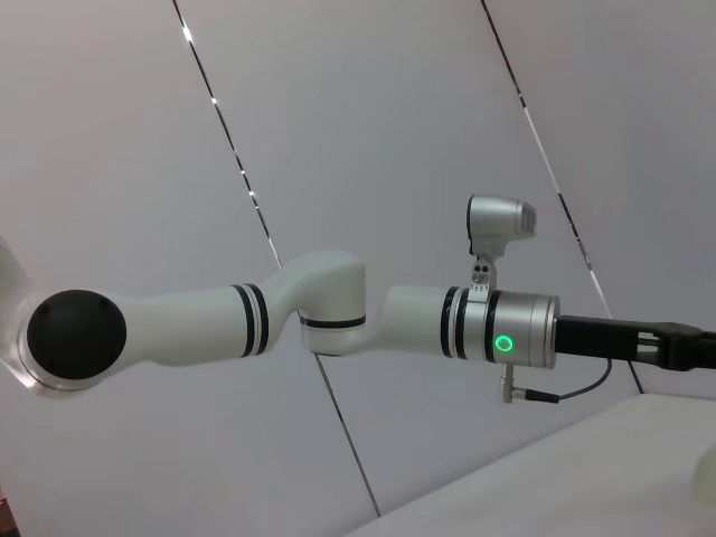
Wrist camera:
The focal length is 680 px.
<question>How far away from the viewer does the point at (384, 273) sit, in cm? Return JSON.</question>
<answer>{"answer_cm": 90.6}</answer>
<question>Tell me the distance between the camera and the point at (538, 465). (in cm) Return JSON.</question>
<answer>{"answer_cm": 83.4}</answer>
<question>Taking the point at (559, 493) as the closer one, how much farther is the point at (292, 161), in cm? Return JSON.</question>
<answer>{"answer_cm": 16.8}</answer>
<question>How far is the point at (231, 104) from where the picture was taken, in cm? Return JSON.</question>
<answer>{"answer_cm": 88.5}</answer>
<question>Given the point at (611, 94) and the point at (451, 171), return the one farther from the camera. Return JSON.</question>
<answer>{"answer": "point at (451, 171)"}</answer>
